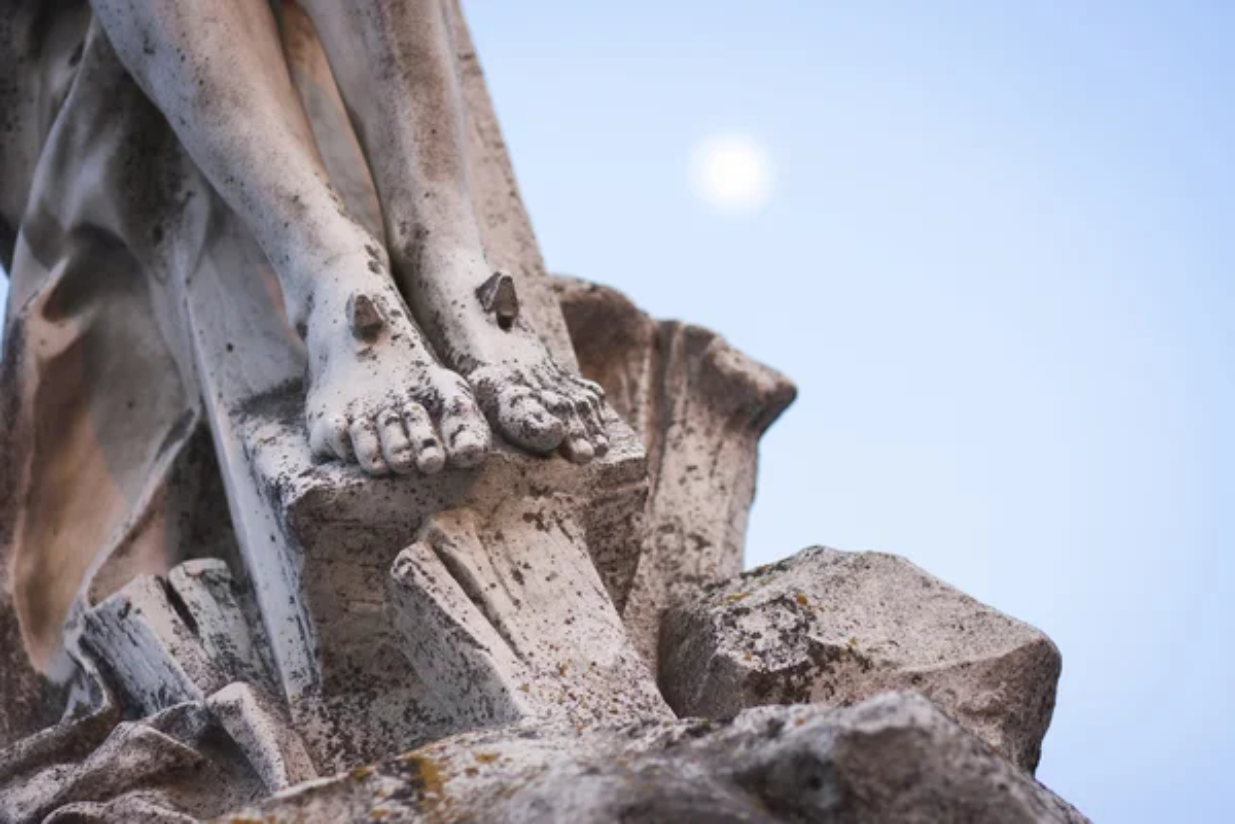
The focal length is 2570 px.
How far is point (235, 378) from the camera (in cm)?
318.4
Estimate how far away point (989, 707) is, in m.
2.864
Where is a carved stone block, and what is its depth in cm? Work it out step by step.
Position in the image: (859, 647)
Endpoints: (665, 623), (1056, 672)
Size in the image = √((1056 - 665)² + (672 - 623)²) = 394 px
Actual size ≈ 45.0 cm
Depth = focal length × actual size / size in the image = 2570 × 45.0 / 394 = 293.5 cm
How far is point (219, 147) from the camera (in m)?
3.108
